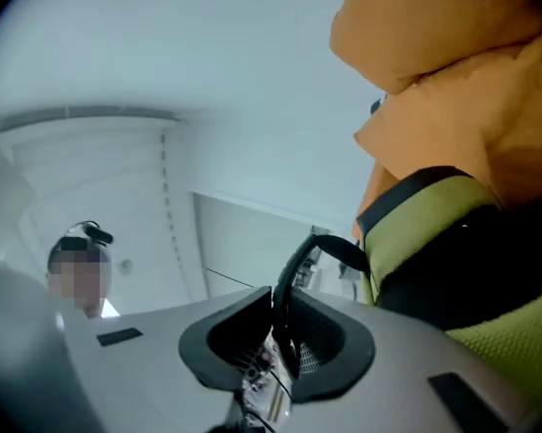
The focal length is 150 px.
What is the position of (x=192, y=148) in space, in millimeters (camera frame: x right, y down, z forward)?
(-1042, -889, 1765)

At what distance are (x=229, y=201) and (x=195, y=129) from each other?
3.357ft

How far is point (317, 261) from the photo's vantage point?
1992mm

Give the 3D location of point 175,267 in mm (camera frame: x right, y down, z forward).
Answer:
(-1861, 977, 2566)

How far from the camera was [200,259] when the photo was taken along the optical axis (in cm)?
271.1

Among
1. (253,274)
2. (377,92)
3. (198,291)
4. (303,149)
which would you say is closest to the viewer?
(377,92)

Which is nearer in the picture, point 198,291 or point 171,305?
point 171,305

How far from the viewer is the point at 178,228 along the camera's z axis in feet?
7.631

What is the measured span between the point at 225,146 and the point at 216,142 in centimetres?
13.6

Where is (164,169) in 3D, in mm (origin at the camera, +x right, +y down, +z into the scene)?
(-1548, -684, 1891)

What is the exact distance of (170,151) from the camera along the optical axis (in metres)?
1.790

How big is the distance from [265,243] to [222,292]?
185.6cm

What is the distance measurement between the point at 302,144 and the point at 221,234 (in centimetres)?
179.1

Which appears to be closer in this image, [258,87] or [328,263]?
[258,87]

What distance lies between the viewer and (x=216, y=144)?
1.647m

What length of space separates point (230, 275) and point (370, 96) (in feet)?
10.020

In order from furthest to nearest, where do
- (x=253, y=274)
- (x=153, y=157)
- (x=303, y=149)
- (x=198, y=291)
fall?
(x=198, y=291) → (x=253, y=274) → (x=153, y=157) → (x=303, y=149)

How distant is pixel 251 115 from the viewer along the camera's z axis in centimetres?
137.4

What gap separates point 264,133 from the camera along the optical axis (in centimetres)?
144.6

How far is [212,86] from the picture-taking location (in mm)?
740

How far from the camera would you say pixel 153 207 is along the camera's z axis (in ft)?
6.143

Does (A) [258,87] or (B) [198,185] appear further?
(B) [198,185]

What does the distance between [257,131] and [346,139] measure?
899mm
